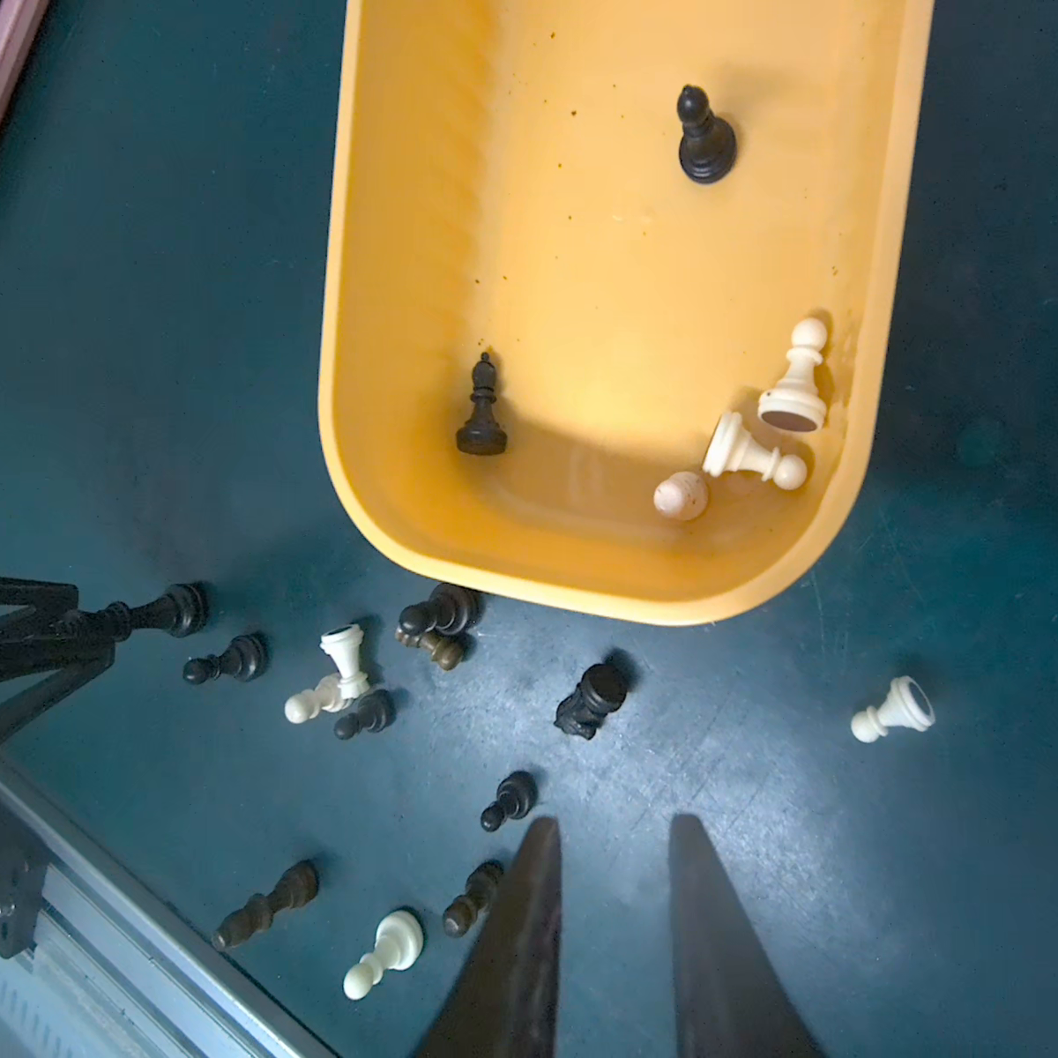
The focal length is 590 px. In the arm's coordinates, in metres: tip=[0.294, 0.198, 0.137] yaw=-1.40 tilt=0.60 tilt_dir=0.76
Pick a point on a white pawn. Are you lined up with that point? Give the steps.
White pawn: at (399, 938)
Going straight down, the gripper lands at: (721, 680)
Error right in the image ≈ -0.139 m
Error up in the image ≈ -0.117 m
Image right, in the arm's axes = (cos(yaw), sin(yaw)) = (cos(-1.40), sin(-1.40)) = (0.170, -0.985)
Image up, in the arm's axes = (-sin(yaw), cos(yaw)) = (0.985, 0.170)
Move = error right × image right + error up × image up = -0.139 × (0.170, -0.985) + (-0.117) × (0.985, 0.170) = (-0.139, 0.117) m
Goal = tip + move = (0.294, 0.198) + (-0.139, 0.117) = (0.155, 0.315) m
Distance to move = √((-0.139)² + 0.117²) = 0.182 m
Lined up (within 0.02 m)? 0.182 ≥ 0.02, so no
